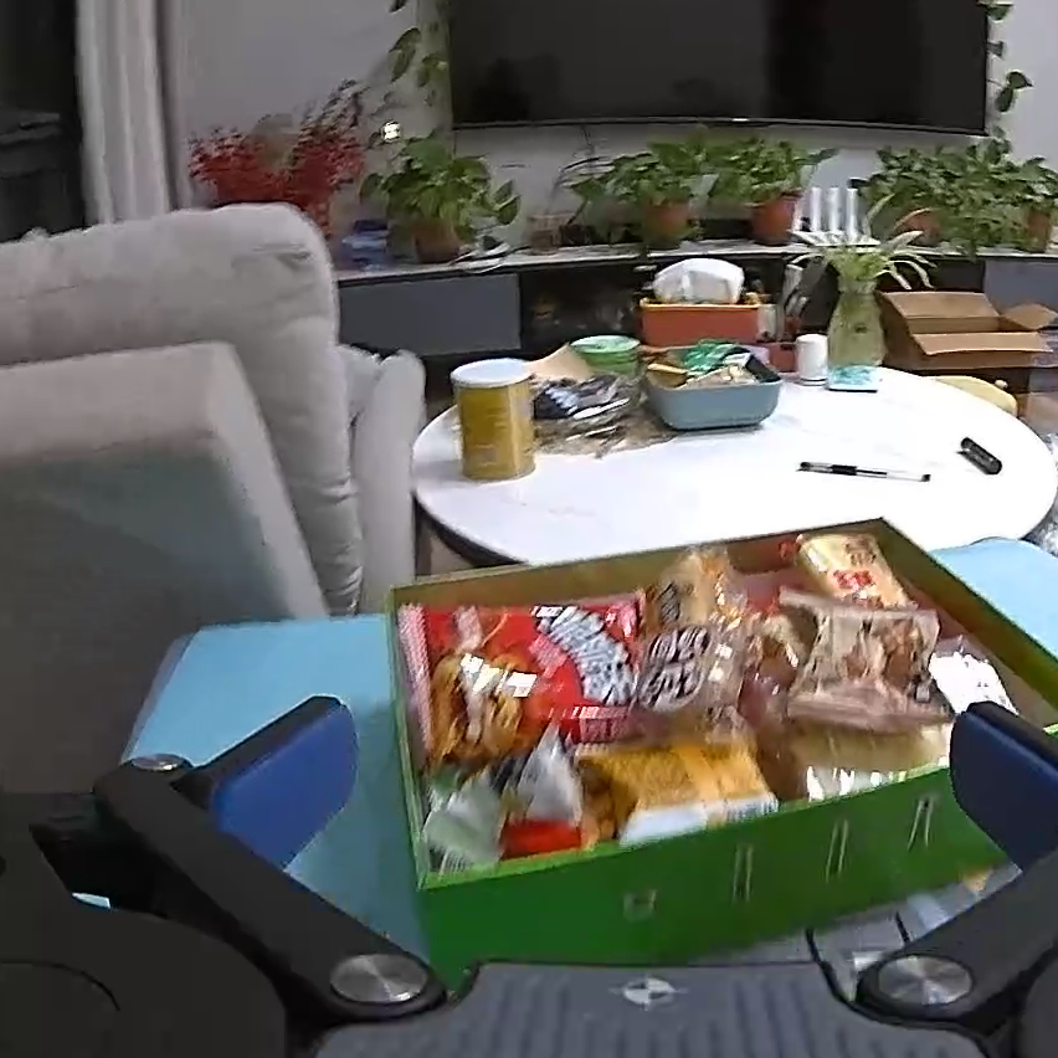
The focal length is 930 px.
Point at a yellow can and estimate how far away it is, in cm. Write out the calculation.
Position in the image: (493, 417)
Endpoints: (490, 359), (501, 480)
Size in pixels = sqrt((501 - 490)**2 + (480 - 359)**2) = 121 px
Actual size ~ 13.1 cm
Distance from the camera = focal length * actual size / size in pixels = 930 * 13.1 / 121 = 100.7 cm
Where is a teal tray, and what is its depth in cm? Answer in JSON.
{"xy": [712, 397], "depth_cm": 110.3}
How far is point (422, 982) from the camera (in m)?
0.061
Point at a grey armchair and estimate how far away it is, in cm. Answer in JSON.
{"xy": [3, 431], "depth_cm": 42.9}
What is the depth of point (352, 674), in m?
0.487
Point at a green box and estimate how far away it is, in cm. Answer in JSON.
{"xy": [712, 882], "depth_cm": 29.8}
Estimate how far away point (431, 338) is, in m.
2.346
